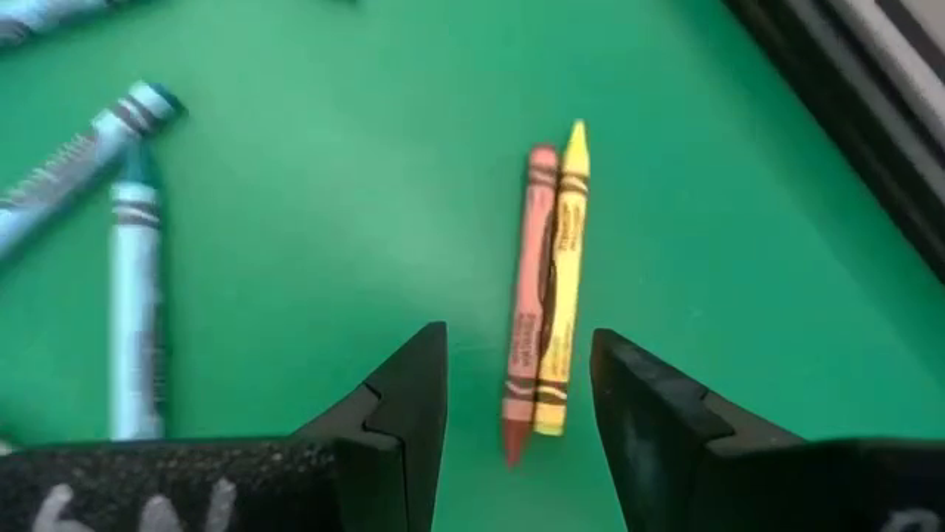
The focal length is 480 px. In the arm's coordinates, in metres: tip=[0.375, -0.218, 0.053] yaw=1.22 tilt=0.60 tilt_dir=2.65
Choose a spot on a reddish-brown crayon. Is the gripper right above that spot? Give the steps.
Reddish-brown crayon: at (524, 297)
Where the gripper would land: (516, 352)
Error right in the image ~ 0.002 m
Error up in the image ~ 0.013 m
Image right, in the arm's axes = (cos(yaw), sin(yaw)) = (cos(1.22), sin(1.22)) = (0.344, 0.939)
Image up, in the arm's axes = (-sin(yaw), cos(yaw)) = (-0.939, 0.344)
Move = error right * image right + error up * image up = 0.002 * (0.344, 0.939) + 0.013 * (-0.939, 0.344) = (-0.012, 0.006) m
New position = tip + move = (0.375, -0.218) + (-0.012, 0.006) = (0.363, -0.212) m
Length of the move = sqrt((-0.012)**2 + 0.006**2) = 0.013 m
Lined up (within 0.02 m)? 0.013 < 0.02, so yes
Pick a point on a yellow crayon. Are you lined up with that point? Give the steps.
Yellow crayon: at (561, 281)
Where the gripper would land: (516, 352)
Error right in the image ~ 0.011 m
Error up in the image ~ 0.018 m
Image right, in the arm's axes = (cos(yaw), sin(yaw)) = (cos(1.22), sin(1.22)) = (0.344, 0.939)
Image up, in the arm's axes = (-sin(yaw), cos(yaw)) = (-0.939, 0.344)
Move = error right * image right + error up * image up = 0.011 * (0.344, 0.939) + 0.018 * (-0.939, 0.344) = (-0.013, 0.017) m
New position = tip + move = (0.375, -0.218) + (-0.013, 0.017) = (0.362, -0.201) m
Length of the move = sqrt((-0.013)**2 + 0.017**2) = 0.021 m
Lined up (within 0.02 m)? 0.021 >= 0.02, so no
